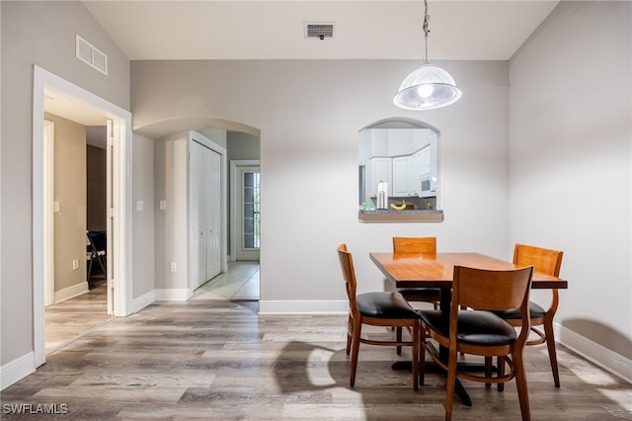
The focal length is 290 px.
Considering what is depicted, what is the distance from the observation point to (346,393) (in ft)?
5.91

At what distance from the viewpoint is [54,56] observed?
2301 millimetres

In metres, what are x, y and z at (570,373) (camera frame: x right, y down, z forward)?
(1.76, 1.12, 2.02)

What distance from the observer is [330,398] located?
69.2 inches

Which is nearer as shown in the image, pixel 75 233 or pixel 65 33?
pixel 65 33

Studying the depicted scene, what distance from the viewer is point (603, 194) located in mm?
2102

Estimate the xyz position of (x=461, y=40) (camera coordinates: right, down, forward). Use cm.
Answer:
(147, -172, 296)

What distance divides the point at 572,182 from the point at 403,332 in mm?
1886

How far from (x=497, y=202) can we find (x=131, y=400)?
12.0ft

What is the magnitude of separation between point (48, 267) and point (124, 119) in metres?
2.07

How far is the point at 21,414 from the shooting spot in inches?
64.4

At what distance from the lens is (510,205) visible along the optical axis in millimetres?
3213

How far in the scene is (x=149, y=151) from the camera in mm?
3598

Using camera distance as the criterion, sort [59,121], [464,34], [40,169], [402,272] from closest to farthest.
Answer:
[402,272] < [40,169] < [464,34] < [59,121]

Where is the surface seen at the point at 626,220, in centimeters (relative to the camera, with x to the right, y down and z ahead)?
(207, 7, 195)

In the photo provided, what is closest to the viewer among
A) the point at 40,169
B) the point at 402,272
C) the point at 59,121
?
the point at 402,272

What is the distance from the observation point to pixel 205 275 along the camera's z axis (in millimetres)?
4512

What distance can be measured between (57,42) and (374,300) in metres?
3.18

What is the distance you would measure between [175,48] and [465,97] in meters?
3.18

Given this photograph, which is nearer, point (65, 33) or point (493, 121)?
point (65, 33)

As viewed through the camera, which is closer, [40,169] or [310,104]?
[40,169]

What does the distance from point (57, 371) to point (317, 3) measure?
3529 millimetres

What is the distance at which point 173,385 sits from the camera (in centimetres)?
190
